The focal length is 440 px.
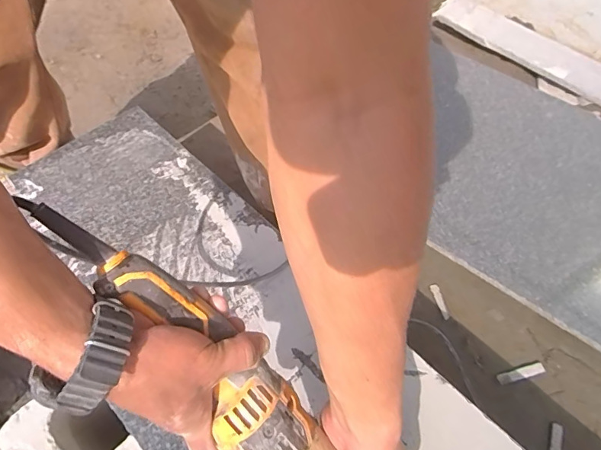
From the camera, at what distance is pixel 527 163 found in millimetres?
858

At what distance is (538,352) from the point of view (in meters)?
0.70

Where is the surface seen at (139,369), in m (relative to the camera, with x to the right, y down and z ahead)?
(-0.096, 0.086, 0.259)

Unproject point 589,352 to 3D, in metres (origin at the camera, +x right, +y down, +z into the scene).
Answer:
(0.454, 0.200, 0.696)

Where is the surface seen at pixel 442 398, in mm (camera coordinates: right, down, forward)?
(154, 189, 479)

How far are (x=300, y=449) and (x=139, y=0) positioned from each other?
122.3 cm

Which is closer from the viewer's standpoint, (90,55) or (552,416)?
(552,416)

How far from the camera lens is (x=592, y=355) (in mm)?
693

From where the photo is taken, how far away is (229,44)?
46.8 centimetres

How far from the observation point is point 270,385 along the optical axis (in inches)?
12.59

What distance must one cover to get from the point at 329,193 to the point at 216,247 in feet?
1.26

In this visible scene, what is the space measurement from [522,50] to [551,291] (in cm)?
60.7

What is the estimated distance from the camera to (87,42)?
43.61 inches

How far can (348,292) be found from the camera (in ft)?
0.79

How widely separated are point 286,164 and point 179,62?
951 millimetres

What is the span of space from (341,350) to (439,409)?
10.34 inches

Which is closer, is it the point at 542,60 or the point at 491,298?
the point at 491,298

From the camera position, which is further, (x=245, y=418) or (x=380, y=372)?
(x=245, y=418)

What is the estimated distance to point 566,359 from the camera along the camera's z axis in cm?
69.6

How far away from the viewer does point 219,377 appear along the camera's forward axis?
0.942ft

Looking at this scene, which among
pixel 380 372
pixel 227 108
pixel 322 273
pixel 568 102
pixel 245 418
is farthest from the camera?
pixel 568 102

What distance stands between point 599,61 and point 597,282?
0.53 metres

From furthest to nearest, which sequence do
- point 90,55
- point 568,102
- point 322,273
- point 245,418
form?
point 90,55, point 568,102, point 245,418, point 322,273
